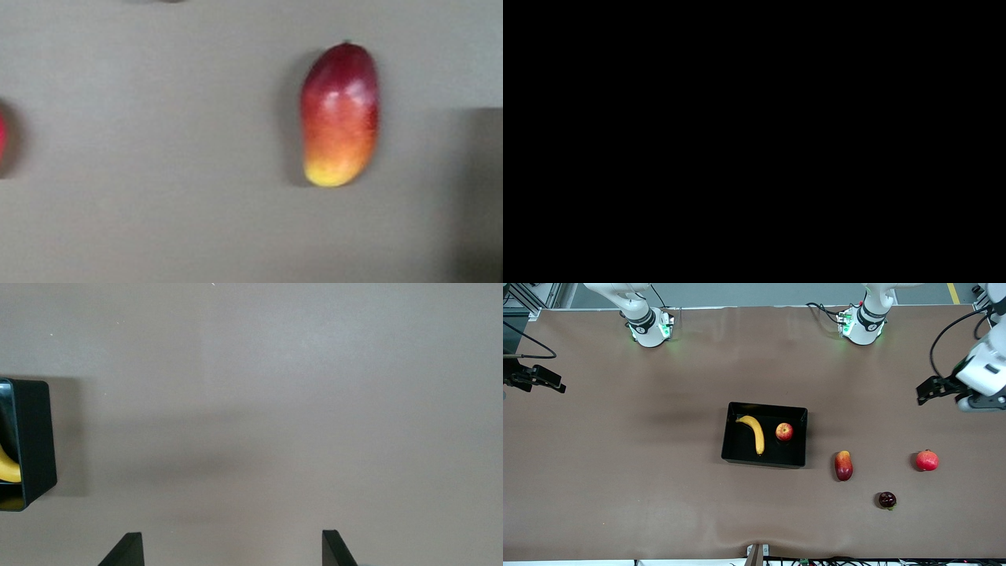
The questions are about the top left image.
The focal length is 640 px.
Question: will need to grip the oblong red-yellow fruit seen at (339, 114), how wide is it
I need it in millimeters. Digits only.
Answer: 65

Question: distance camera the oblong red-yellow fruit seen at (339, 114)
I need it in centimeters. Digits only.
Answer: 53

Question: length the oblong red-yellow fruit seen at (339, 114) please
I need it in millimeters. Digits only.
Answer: 118

